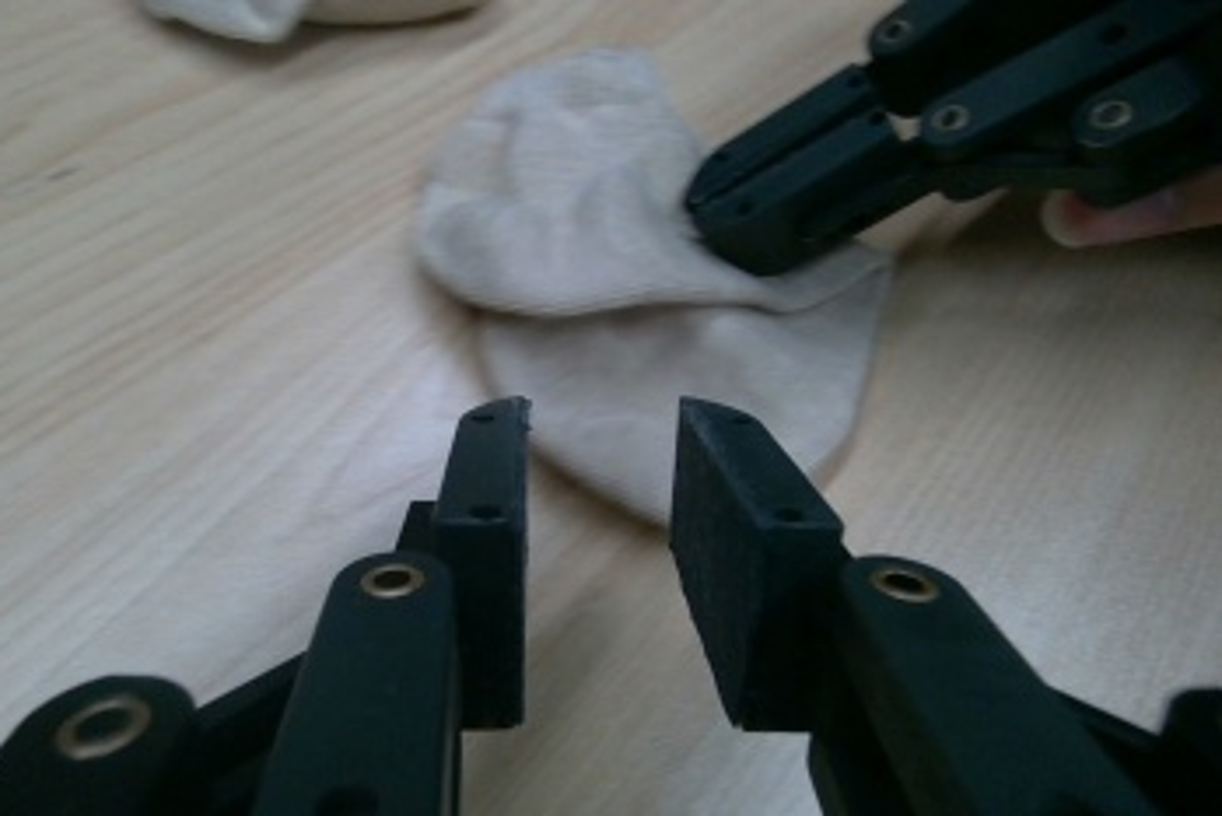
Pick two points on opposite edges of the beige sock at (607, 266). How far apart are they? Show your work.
Actual size ≈ 10.8 cm
Opposite edges: (449, 134), (830, 453)
Size in the image = √((830 - 449)² + (453 - 134)²) = 497 px
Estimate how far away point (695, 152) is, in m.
0.172
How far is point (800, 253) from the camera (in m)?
0.152
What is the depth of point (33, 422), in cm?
14.1
